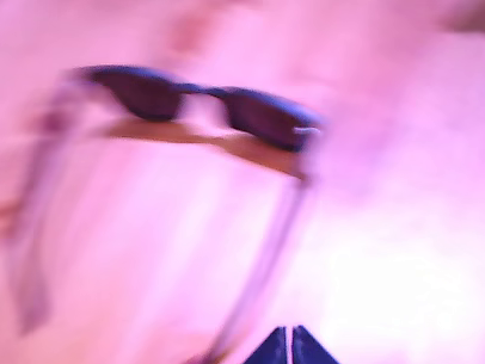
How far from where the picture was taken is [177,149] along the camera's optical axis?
1.101 feet

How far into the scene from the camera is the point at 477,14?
34.4 centimetres

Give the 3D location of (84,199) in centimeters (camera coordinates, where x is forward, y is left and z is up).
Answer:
(33.0, 9.4, -1.1)

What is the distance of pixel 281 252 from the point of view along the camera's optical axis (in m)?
0.290

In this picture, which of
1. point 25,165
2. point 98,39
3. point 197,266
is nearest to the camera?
point 197,266

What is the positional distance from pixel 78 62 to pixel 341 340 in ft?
0.851

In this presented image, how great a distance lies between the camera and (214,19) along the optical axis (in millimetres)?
383

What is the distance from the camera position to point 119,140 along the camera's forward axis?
0.347m

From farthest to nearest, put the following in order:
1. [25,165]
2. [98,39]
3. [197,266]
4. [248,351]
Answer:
[98,39] > [25,165] > [197,266] > [248,351]

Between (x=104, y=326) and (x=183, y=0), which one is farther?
(x=183, y=0)

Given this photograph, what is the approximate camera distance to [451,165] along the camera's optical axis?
29.6 cm

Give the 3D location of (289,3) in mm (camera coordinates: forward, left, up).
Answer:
(379, -32, 121)

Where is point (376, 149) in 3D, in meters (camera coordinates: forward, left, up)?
(0.310, -0.077, 0.019)

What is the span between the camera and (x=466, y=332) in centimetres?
25.2

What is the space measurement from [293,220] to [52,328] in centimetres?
14.2

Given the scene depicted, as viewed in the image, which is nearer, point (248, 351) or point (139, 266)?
point (248, 351)

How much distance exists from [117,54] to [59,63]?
42 millimetres

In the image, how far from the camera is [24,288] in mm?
308

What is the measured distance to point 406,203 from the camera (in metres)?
0.290

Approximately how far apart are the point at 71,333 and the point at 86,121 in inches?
5.49

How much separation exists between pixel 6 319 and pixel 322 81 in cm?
23.0

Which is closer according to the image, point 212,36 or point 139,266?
point 139,266

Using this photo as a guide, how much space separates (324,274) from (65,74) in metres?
0.228
